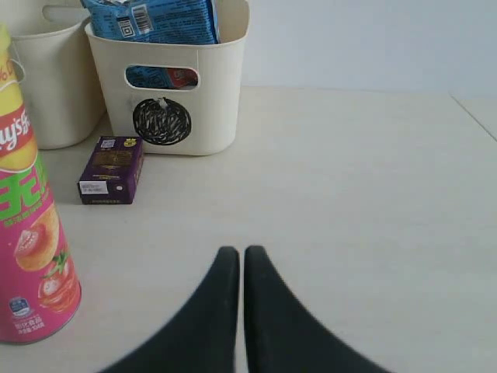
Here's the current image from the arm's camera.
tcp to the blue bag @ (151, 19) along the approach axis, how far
34.8 centimeters

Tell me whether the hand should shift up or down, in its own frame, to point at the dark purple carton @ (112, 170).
Down

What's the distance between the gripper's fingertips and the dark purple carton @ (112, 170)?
31.1 centimeters

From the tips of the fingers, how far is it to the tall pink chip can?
16.7 centimeters

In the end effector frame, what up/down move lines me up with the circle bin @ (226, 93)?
0.2 centimeters up

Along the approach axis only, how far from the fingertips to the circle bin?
33.5 centimeters

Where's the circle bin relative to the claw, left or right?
Left

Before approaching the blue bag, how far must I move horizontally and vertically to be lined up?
9.9 centimeters to the left, 8.0 centimeters up

